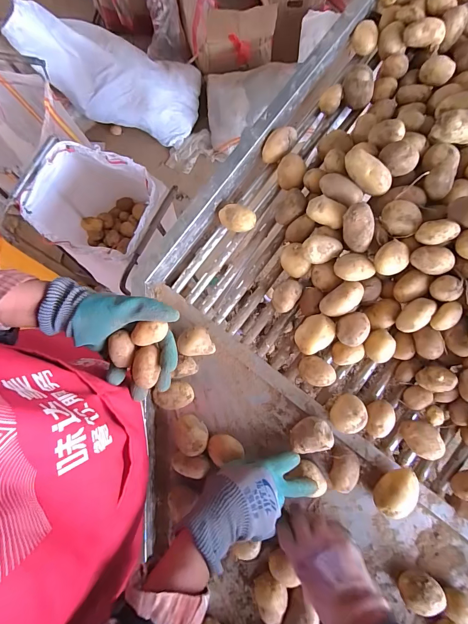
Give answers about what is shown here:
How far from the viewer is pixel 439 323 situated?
463 mm

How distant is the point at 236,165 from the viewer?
53.2 centimetres

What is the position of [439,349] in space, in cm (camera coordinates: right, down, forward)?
(29.7, 5.4, 46.7)

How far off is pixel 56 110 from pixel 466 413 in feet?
3.488

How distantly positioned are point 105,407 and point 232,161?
421 millimetres

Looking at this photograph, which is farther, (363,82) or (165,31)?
(165,31)

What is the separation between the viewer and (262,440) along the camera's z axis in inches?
20.45

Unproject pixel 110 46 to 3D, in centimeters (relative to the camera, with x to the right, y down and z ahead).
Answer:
(-43.9, -94.3, 115.2)

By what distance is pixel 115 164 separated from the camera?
2.187 feet

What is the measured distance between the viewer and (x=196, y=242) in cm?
57.1

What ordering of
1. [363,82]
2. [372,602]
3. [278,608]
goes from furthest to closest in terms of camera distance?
[363,82] > [278,608] > [372,602]

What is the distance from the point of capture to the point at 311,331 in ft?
1.620

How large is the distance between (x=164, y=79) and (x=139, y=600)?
1555 mm

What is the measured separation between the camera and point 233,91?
1.238 meters

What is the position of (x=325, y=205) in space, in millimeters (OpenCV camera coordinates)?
(140, -162, 495)

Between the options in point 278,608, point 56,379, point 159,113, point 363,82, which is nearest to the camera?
point 56,379

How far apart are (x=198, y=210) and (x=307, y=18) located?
1.485 meters

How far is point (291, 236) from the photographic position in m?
0.542

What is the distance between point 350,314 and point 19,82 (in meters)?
0.934

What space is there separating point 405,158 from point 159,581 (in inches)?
23.58

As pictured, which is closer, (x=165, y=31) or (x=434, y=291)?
(x=434, y=291)

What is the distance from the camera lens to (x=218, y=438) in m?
0.495

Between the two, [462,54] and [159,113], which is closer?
[462,54]
